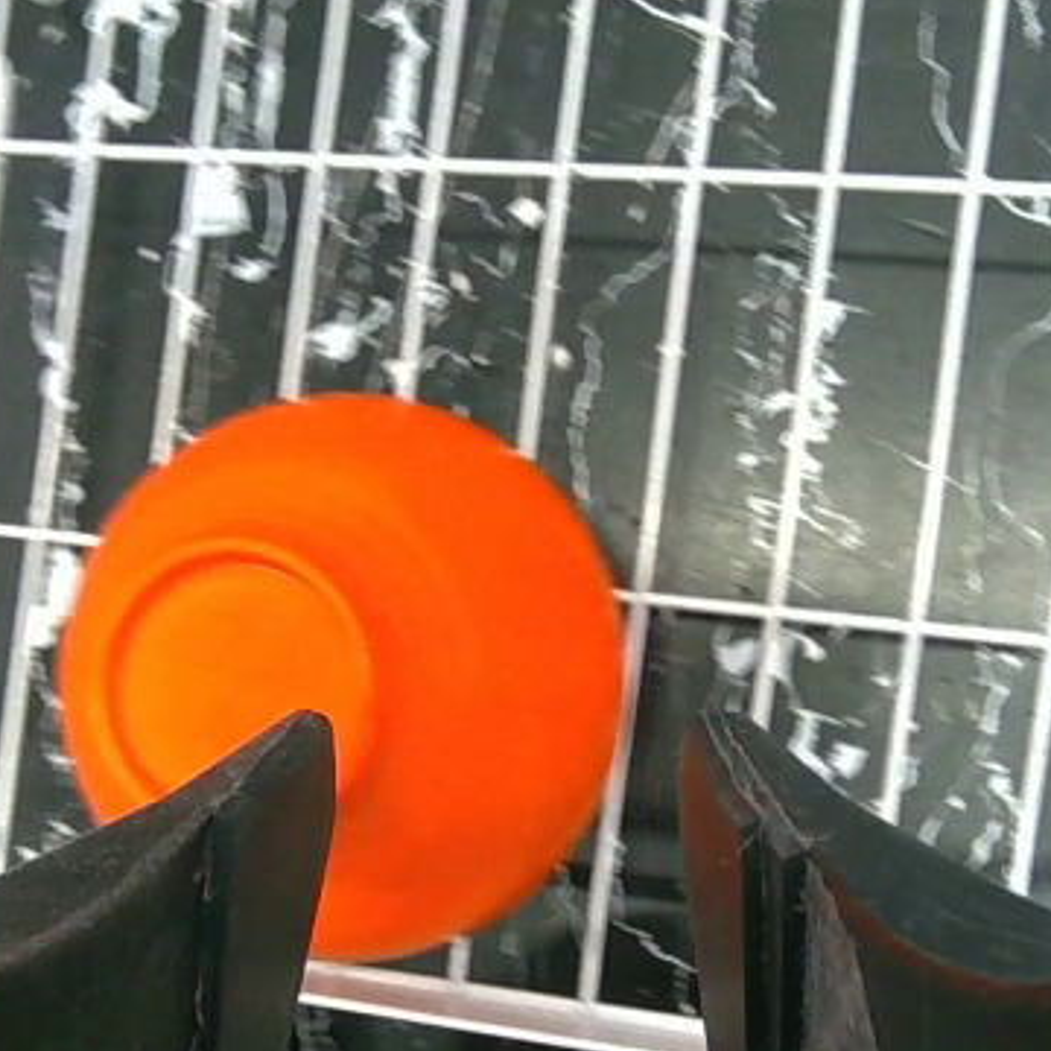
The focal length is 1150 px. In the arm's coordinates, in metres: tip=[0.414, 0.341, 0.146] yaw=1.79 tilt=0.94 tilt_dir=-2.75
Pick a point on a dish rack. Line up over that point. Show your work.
Dish rack: pixel (996, 576)
Going straight down, the gripper lands at: (591, 709)
Gap right in the image ≈ 0.081 m
Gap up in the image ≈ 0.027 m
Image right, in the arm's axes = (cos(yaw), sin(yaw)) = (cos(1.79), sin(1.79)) = (-0.217, 0.976)
Image up, in the arm's axes = (-sin(yaw), cos(yaw)) = (-0.976, -0.217)
Move = gap right × image right + gap up × image up = 0.081 × (-0.217, 0.976) + 0.027 × (-0.976, -0.217) = (-0.044, 0.073) m
Goal = tip + move = (0.414, 0.341) + (-0.044, 0.073) = (0.370, 0.414) m
Distance to move = √((-0.044)² + 0.073²) = 0.085 m
Lined up before the move (within 0.02 m)? 0.085 ≥ 0.02, so no
